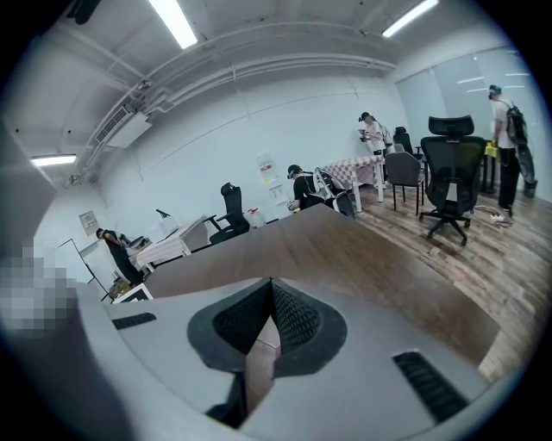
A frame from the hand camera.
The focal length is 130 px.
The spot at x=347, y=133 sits 83 in from the camera.
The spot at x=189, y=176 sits 83 in from the camera.
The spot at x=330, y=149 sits 86 in from the camera.
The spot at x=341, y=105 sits 76 in from the camera.
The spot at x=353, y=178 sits 60 in from the camera.
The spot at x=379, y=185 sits 66 in from the camera.
